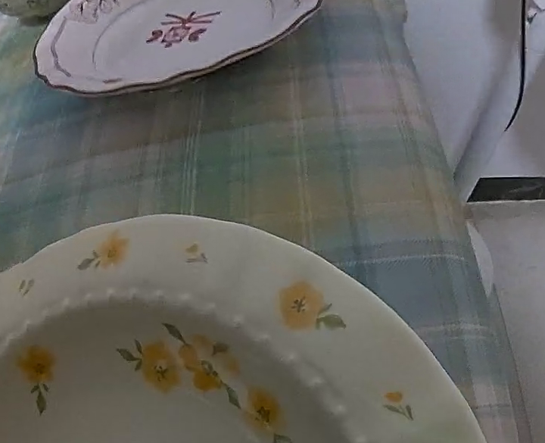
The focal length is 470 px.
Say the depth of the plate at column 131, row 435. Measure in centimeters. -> 12.8
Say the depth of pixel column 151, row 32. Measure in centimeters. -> 27.9
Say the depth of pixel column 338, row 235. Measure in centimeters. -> 18.5
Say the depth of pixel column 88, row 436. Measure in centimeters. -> 13.1
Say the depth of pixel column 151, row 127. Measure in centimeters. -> 23.5
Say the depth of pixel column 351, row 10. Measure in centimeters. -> 27.4
